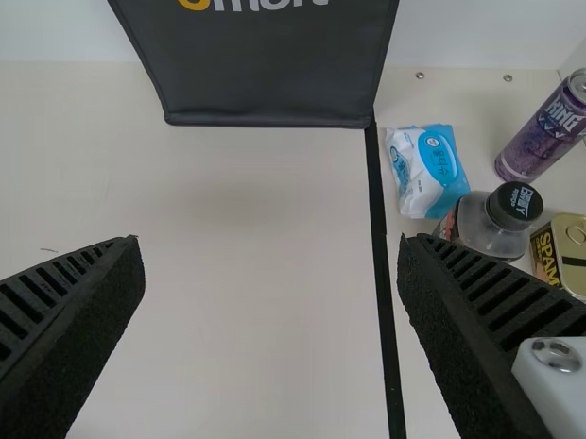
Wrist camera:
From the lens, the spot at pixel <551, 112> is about 0.401 m away.
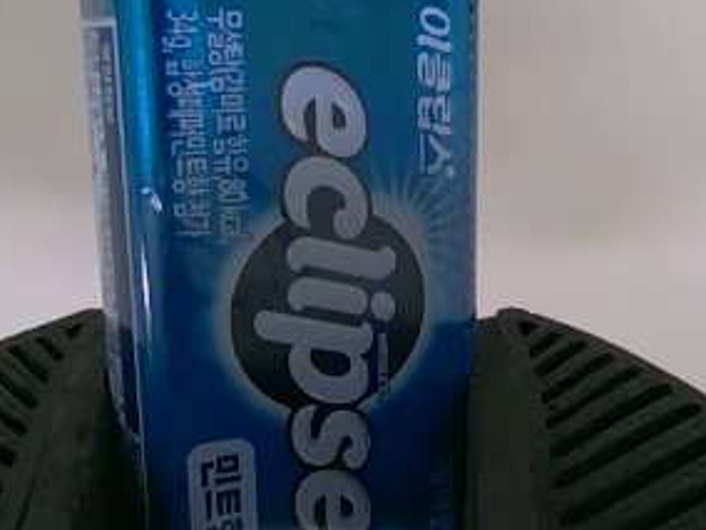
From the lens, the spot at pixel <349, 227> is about 0.096 m away.
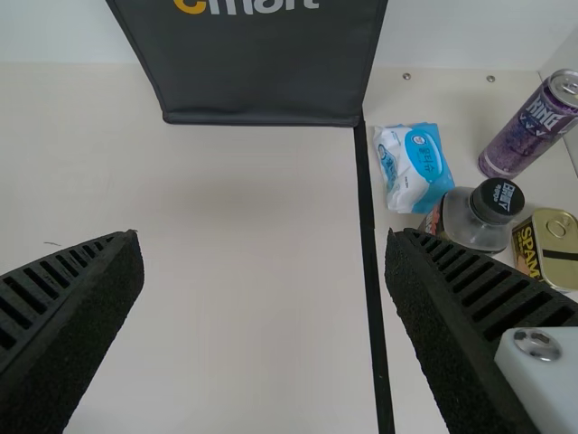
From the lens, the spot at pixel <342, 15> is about 0.385 m away.
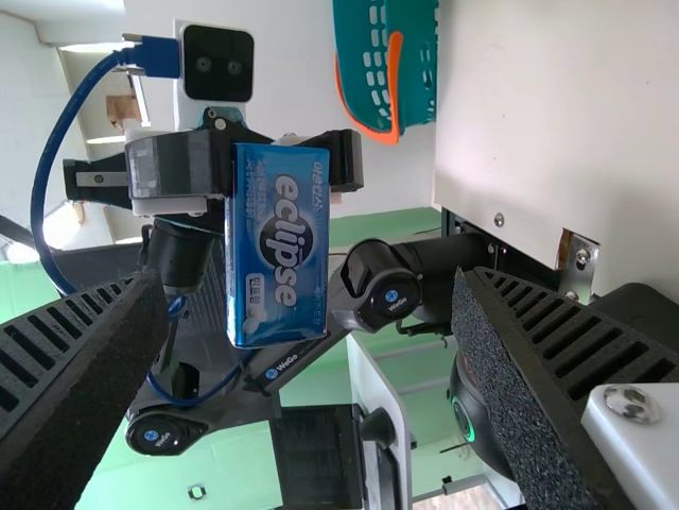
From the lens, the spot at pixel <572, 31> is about 0.302 m away.
